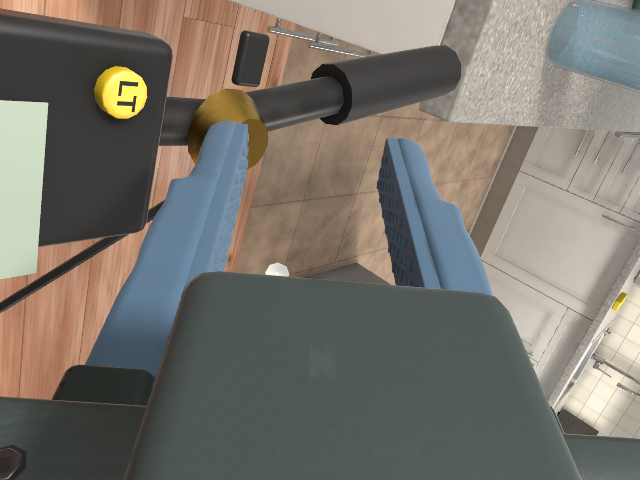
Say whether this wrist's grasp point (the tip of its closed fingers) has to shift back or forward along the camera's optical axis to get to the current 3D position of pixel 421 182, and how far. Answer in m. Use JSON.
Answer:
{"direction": "back", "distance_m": 0.027}

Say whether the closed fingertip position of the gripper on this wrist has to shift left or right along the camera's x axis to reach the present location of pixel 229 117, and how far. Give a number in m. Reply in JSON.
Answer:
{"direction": "left", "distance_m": 0.036}

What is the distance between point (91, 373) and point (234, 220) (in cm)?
6.9

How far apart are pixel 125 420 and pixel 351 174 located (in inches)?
82.69

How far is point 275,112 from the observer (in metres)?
0.263

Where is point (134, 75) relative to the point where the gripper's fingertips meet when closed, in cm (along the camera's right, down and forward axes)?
(-5.8, -2.7, 0.6)

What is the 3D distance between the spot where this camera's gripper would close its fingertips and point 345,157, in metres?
1.911

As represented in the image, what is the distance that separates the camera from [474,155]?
2.928 metres

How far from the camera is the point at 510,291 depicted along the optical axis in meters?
3.255

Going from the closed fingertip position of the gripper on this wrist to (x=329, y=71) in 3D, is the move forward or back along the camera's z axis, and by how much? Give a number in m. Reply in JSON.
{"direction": "forward", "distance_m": 0.129}

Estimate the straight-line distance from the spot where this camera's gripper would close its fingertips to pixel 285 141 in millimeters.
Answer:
1628

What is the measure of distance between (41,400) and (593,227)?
3.218 metres

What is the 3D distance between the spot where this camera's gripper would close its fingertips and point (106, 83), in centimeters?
6.9

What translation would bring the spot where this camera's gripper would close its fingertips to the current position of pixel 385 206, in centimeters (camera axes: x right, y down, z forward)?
(2.0, 1.7, -1.3)

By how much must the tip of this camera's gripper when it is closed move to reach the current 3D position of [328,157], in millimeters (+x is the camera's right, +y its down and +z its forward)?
(33, -275, 1808)

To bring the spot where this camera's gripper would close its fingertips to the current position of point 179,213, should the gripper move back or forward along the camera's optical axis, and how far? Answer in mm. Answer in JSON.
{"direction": "back", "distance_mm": 51}

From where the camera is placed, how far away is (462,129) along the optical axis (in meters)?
2.673

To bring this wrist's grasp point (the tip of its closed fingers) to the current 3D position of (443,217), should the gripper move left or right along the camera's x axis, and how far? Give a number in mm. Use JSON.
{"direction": "right", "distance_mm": 30}

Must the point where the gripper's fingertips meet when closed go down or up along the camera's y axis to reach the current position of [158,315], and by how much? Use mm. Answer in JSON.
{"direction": "down", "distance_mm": 39}

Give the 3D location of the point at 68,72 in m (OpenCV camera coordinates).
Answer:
(-0.076, -0.051, 0.163)
